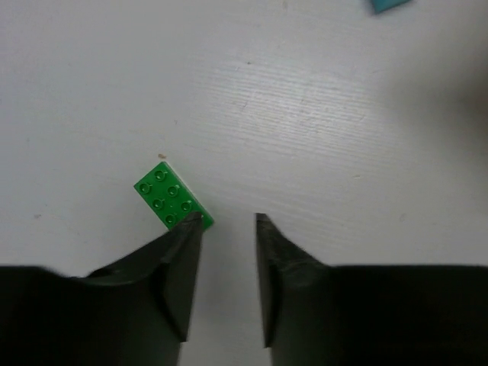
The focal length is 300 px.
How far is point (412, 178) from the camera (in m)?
0.234
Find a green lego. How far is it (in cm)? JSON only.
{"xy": [169, 197], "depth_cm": 23.7}
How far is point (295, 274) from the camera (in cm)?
7.4
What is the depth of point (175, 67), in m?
0.237
